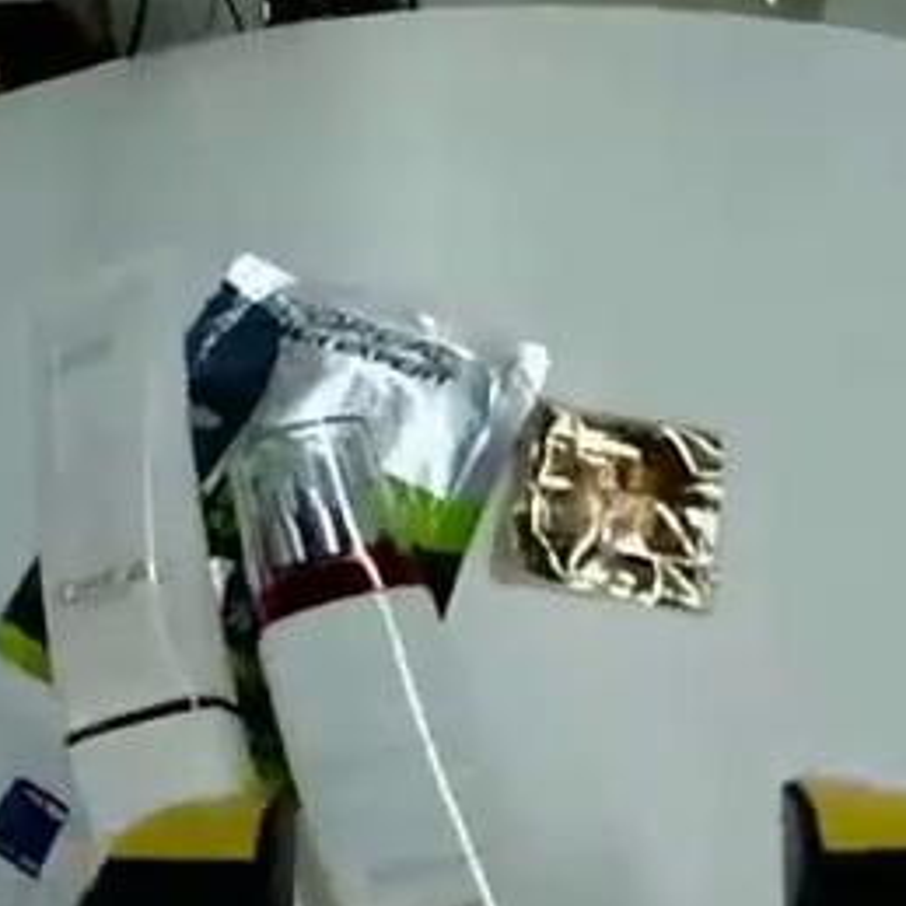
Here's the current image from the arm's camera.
Q: Can you estimate how wide the gold packet at (x=610, y=515) actually is in millimetres? Reply in plain English.
A: Somewhere near 60 mm.
